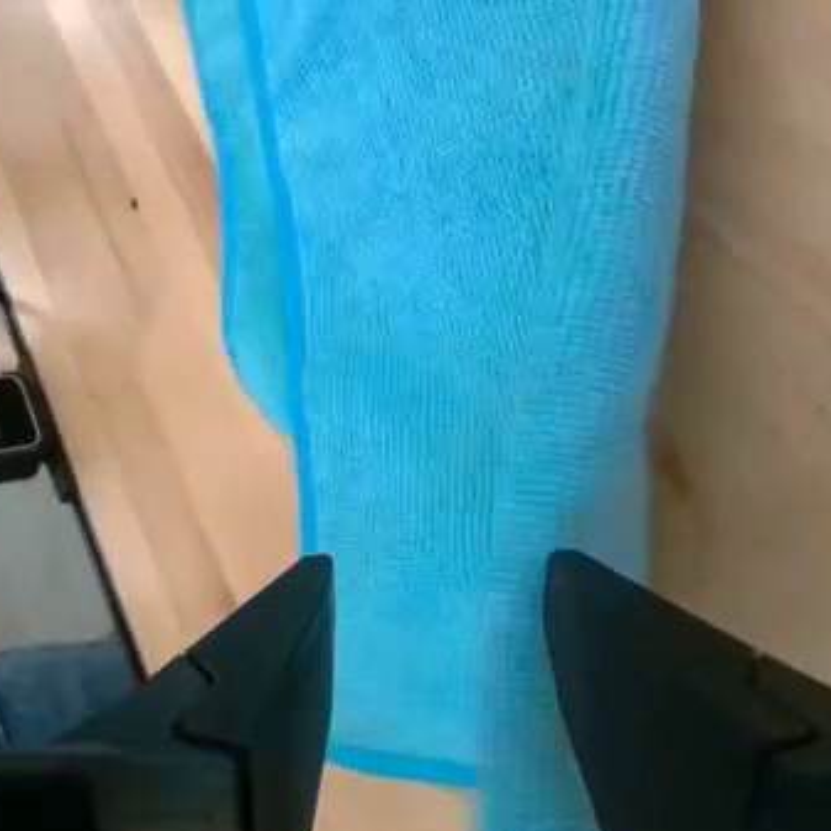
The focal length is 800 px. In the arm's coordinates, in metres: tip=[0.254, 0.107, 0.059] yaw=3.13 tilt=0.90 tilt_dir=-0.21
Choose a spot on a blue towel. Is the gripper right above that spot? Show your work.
Blue towel: pixel (452, 134)
Spot straight below the gripper: (606, 531)
Gap right in the picture ≈ -0.059 m
Gap up in the picture ≈ 0.072 m
Picture right, in the arm's axes = (cos(yaw), sin(yaw)) = (cos(3.13), sin(3.13)) = (-1.000, 0.012)
Picture up, in the arm's axes = (-sin(yaw), cos(yaw)) = (-0.012, -1.000)
Move = gap right × picture right + gap up × picture up = -0.059 × (-1.000, 0.012) + 0.072 × (-0.012, -1.000) = (0.058, -0.073) m
Goal = tip + move = (0.254, 0.107) + (0.058, -0.073) = (0.312, 0.034) m
Distance to move = √(0.058² + (-0.073)²) = 0.093 m
Lined up (within 0.02 m)? 0.093 ≥ 0.02, so no
